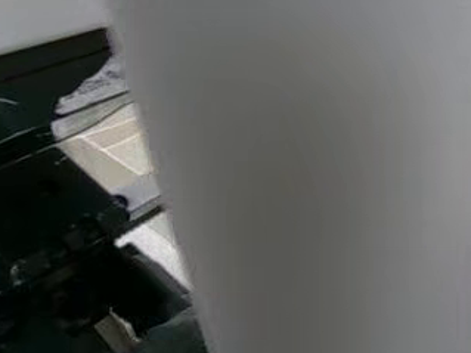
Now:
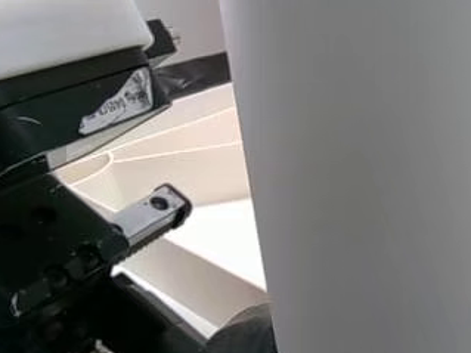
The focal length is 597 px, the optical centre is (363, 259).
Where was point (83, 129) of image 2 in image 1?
[60, 109]
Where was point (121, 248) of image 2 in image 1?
[122, 221]
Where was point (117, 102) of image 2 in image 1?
[98, 81]
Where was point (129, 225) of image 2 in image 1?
[137, 195]
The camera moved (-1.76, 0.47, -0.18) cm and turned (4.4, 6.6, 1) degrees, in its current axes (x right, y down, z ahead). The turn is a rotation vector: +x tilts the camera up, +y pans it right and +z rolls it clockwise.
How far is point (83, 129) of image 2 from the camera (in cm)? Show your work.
Match in image 1: (60, 109)
Lens distortion: small
Corrected for the turn = (60, 109) rotated by (-4.4, -6.6, -1) degrees = (-29, 155)
Shift in x = -29 - 83 = -112 px
Pixels from centre = -29 - 363 = -392 px
Depth = (focal length · move right - pixels from centre · move ahead) / shift = (597 · (-1.76) - (-392) · (-0.18)) / (-112) = (-1050.72 - 70.56) / (-112) = -1121.28 / (-112) = 10.0 cm
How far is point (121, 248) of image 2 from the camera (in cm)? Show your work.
Match in image 1: (122, 221)
Lens distortion: small
Corrected for the turn = (122, 221) rotated by (-4.4, -6.6, -1) degrees = (38, 271)
Shift in x = 38 - 121 = -83 px
Pixels from centre = 38 - 363 = -325 px
Depth = (focal length · move right - pixels from centre · move ahead) / shift = (597 · (-1.76) - (-325) · (-0.18)) / (-83) = (-1050.72 - 58.5) / (-83) = -1109.22 / (-83) = 13.4 cm
